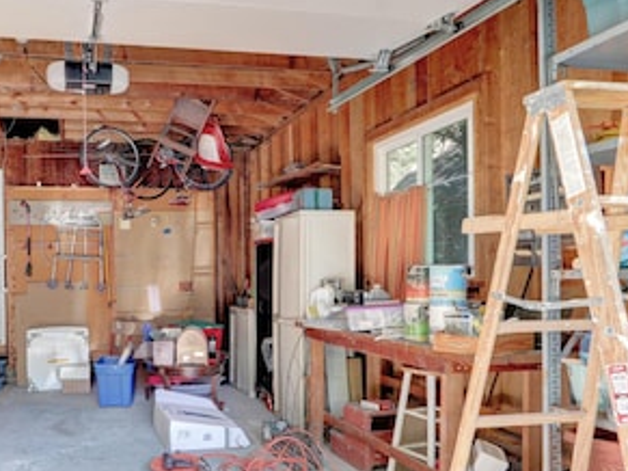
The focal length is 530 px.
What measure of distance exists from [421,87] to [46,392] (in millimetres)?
4322

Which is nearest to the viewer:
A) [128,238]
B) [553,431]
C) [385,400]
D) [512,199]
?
[512,199]

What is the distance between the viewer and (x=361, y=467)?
3.34 m

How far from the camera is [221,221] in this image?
21.3 feet

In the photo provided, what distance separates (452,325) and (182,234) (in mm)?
4051

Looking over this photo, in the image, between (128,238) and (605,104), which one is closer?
(605,104)

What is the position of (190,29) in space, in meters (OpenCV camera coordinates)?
(-0.60, -0.96, 2.54)

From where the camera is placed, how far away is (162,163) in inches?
222

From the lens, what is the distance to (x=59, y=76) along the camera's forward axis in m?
3.26

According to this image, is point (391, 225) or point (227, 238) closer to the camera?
point (391, 225)

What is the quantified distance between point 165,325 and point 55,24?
13.6 ft

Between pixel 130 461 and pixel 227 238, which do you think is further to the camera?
pixel 227 238

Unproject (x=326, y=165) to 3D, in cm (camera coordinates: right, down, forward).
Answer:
(4, -55, 453)

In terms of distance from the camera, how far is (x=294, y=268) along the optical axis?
416cm

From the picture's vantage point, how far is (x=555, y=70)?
214 cm

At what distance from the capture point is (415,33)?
288 centimetres

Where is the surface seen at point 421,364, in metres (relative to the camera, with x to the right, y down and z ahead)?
(0.48, 0.63, 2.75)

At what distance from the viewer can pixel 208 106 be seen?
4.60 meters

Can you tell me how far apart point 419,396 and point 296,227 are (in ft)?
4.68

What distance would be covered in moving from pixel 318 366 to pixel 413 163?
1.52 meters

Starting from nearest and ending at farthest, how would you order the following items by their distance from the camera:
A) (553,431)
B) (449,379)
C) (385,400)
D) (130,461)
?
1. (553,431)
2. (449,379)
3. (130,461)
4. (385,400)

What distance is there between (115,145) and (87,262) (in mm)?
1335

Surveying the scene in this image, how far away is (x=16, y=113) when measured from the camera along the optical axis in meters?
4.56
